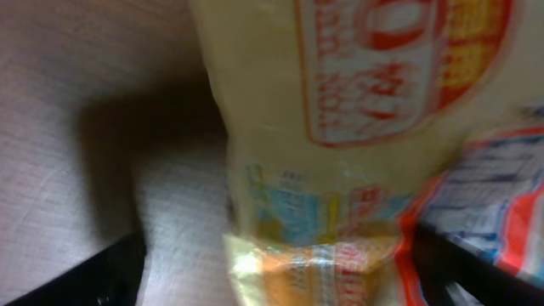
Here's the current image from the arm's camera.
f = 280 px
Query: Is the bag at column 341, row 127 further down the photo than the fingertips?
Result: no
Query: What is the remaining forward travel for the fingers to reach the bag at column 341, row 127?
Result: around 0.7 centimeters
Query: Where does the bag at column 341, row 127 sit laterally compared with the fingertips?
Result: 2.2 centimeters right
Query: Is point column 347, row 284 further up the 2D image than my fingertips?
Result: no
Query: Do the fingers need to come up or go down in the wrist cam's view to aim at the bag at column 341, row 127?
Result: up
